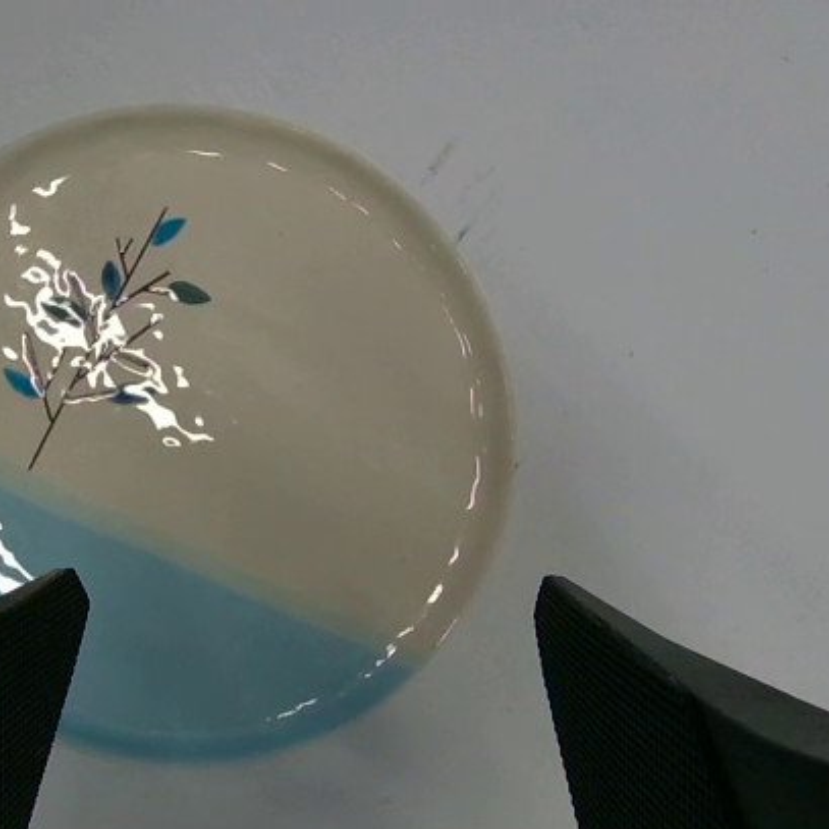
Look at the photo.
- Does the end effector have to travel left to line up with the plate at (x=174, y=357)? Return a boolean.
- True
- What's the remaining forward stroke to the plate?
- 0.114 metres.
